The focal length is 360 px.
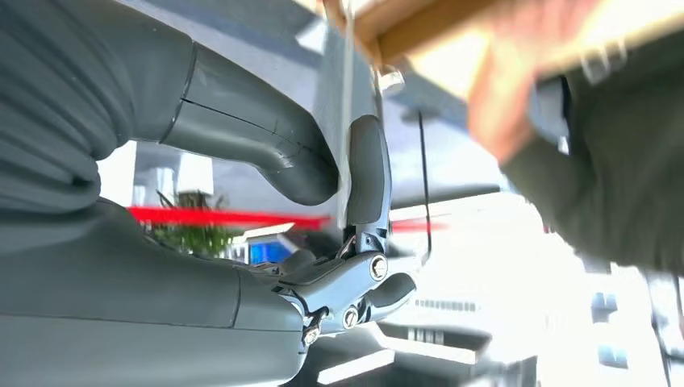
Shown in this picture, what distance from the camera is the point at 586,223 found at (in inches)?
26.36

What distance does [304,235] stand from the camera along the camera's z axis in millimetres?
1710

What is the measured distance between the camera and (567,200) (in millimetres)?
676

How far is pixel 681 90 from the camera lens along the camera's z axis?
0.578 meters
